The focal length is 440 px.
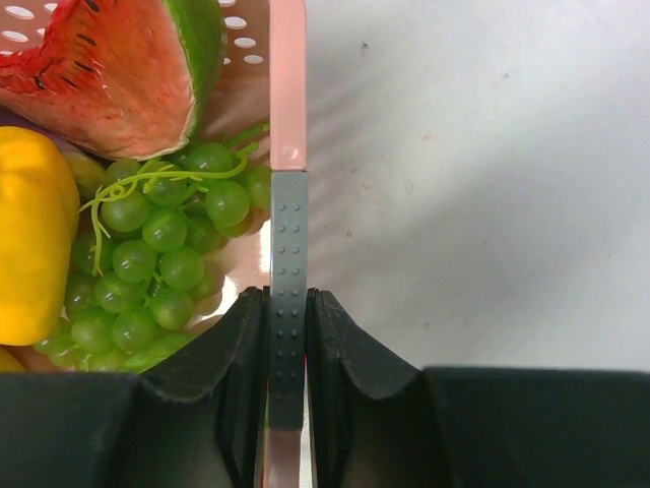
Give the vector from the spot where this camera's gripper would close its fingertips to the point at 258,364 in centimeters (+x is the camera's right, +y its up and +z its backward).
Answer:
(-0.2, -0.9, 5.1)

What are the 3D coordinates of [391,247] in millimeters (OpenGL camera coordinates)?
(32, -2, -219)

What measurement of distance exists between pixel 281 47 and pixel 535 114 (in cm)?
13.9

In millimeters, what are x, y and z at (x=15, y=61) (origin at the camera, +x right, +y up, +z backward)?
(-121, 71, -163)

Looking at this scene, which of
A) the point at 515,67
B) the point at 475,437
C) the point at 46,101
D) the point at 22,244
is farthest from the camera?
the point at 515,67

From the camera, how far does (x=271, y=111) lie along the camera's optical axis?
0.426 feet

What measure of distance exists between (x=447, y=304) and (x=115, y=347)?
15.5 centimetres

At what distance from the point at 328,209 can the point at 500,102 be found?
0.312 ft

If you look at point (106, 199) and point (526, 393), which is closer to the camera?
point (526, 393)

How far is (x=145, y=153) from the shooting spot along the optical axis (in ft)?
0.586

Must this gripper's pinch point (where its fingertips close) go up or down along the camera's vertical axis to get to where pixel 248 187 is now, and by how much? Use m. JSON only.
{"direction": "up", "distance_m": 0.042}

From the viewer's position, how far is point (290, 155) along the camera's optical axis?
0.131 metres

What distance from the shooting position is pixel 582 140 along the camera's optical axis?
0.694 ft

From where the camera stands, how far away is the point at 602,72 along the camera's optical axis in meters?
0.209

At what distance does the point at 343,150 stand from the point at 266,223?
52mm

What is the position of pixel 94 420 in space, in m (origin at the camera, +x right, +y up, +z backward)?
(-0.016, -0.012, -0.030)

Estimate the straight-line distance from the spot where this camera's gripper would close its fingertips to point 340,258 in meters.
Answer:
0.075

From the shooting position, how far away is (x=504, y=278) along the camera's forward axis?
217 mm

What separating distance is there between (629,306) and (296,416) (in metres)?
0.176

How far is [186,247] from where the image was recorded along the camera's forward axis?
0.619ft

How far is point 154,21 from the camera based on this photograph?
120 millimetres

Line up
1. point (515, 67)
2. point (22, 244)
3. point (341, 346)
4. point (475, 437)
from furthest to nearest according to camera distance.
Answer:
point (515, 67) > point (22, 244) > point (341, 346) > point (475, 437)

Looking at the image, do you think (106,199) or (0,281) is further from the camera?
(106,199)

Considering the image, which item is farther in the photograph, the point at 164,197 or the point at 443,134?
the point at 443,134

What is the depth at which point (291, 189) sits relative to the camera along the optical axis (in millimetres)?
131

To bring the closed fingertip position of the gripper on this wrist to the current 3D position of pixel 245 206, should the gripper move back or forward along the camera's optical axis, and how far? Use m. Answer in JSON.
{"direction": "forward", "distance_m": 0.035}
